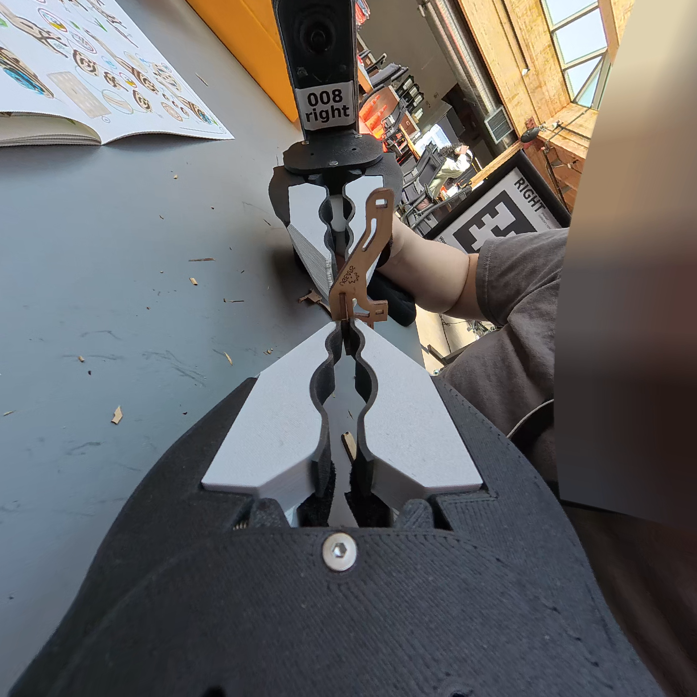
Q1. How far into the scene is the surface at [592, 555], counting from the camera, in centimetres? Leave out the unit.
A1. 19.9

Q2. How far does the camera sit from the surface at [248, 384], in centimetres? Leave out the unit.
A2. 9.4

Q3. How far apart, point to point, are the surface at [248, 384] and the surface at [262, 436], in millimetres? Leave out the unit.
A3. 23

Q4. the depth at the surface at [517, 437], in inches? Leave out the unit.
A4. 10.4

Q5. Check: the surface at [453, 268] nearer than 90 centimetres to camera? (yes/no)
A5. Yes

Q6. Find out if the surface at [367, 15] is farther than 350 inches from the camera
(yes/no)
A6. No

